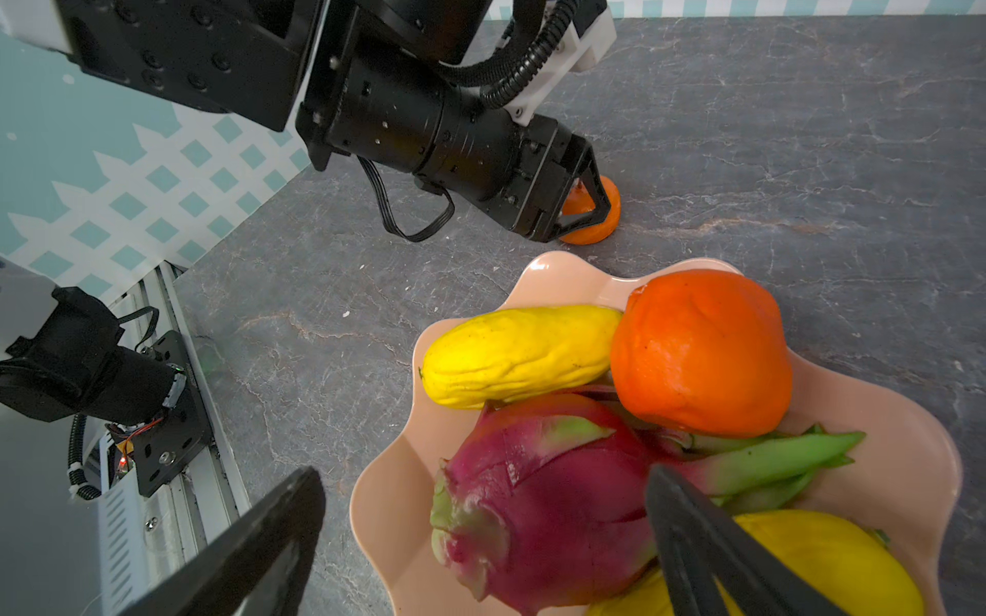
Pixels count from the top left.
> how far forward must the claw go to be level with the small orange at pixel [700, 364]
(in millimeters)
49 millimeters.
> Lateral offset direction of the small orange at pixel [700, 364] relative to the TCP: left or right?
Right.
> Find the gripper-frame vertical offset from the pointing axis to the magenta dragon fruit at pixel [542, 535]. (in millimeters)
54 millimeters down.
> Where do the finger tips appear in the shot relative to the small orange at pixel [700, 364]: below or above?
Below.
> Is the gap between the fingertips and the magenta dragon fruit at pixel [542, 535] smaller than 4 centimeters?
No.
